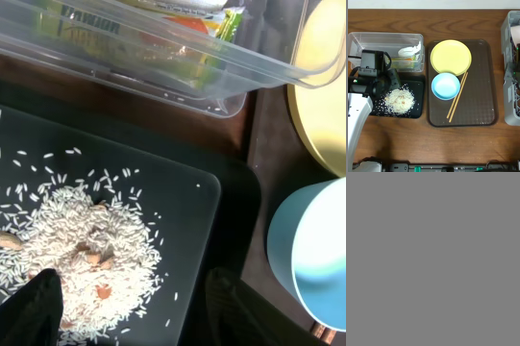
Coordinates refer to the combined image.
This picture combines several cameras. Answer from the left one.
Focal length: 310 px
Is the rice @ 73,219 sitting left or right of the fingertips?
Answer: Confirmed: left.
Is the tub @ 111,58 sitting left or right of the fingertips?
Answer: Confirmed: left.
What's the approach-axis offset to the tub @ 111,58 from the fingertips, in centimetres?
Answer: Roughly 16.4 centimetres ahead of the tips.
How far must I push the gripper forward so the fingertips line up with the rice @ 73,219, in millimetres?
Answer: Estimated 120 millimetres.
